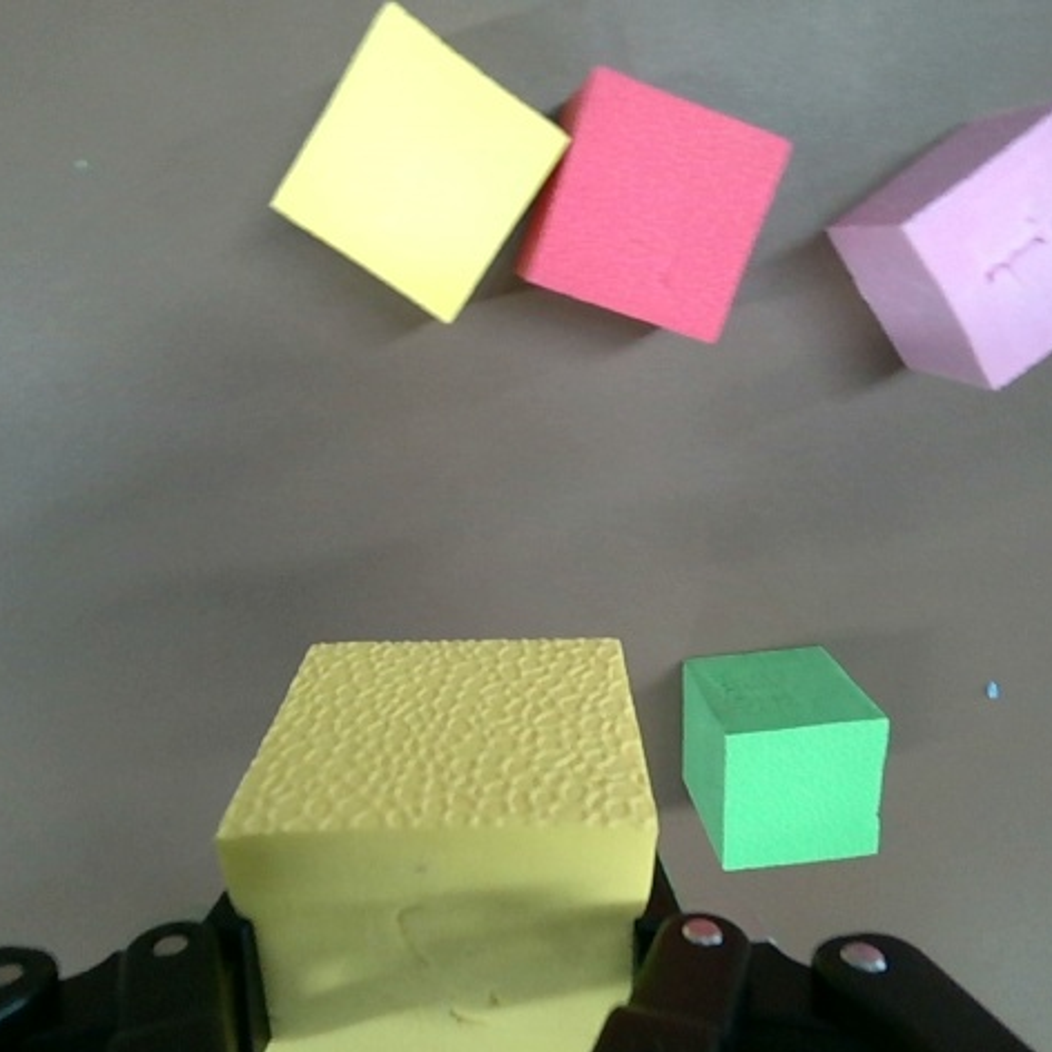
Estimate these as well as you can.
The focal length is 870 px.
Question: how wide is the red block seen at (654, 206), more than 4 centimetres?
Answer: Yes.

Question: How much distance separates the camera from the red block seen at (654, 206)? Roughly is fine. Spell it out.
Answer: Twenty-five centimetres.

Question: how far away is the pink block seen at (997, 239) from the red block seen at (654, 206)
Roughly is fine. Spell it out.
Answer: Ten centimetres.

